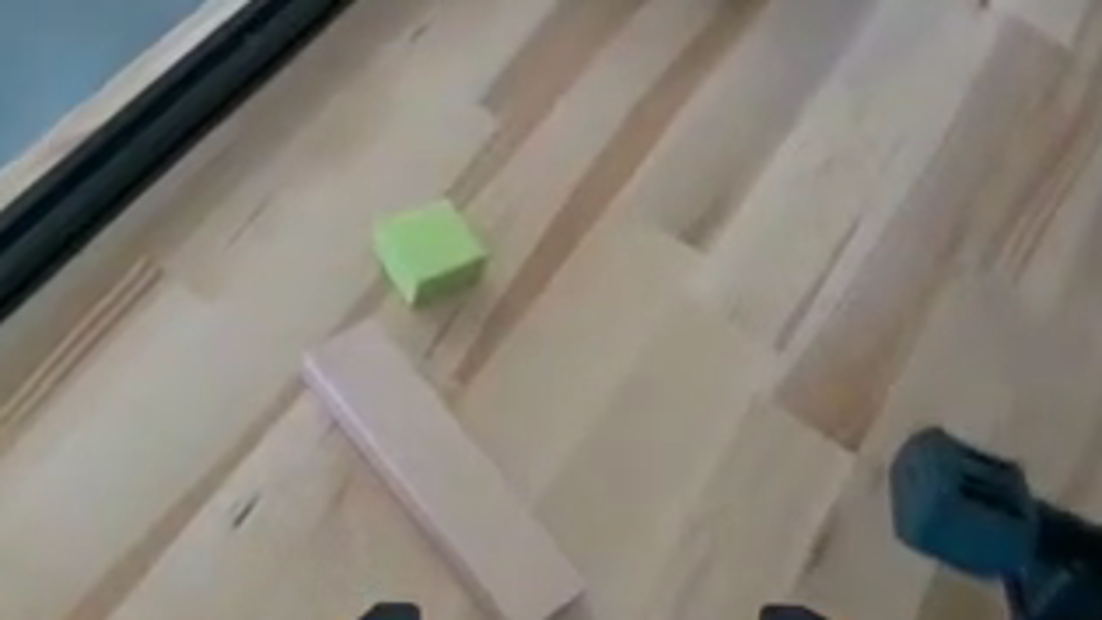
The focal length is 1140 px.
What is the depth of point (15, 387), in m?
0.380
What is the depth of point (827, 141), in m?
0.507
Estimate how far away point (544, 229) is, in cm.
45.4
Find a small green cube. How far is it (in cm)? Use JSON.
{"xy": [432, 250], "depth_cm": 42.2}
